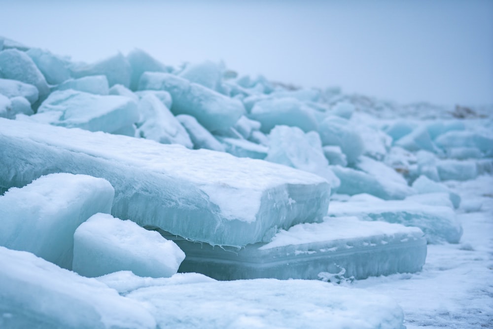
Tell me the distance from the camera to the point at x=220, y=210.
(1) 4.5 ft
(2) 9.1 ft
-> 2
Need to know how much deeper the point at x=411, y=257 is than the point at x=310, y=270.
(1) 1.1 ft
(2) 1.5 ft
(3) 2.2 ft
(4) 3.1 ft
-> 2
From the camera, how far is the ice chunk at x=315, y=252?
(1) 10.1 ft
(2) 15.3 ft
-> 1
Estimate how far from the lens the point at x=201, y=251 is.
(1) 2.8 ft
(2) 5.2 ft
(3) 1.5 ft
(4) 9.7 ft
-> 4
